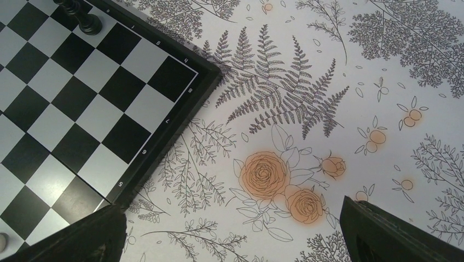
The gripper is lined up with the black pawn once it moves 0.136 meters to the left and 0.074 meters up.
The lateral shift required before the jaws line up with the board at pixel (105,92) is 0.117 meters to the left.
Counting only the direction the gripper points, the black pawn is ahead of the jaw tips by 0.158 meters.
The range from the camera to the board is 0.205 meters.
